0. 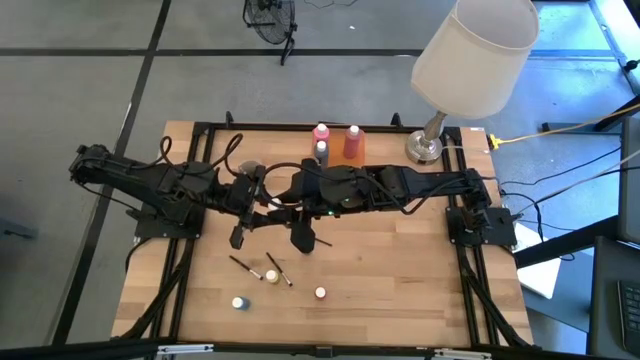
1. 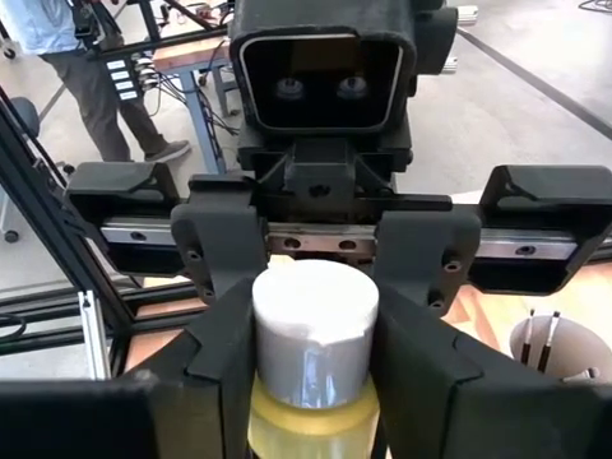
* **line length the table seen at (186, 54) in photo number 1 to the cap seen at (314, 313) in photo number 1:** 66 inches
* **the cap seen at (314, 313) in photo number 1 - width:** 1 inch
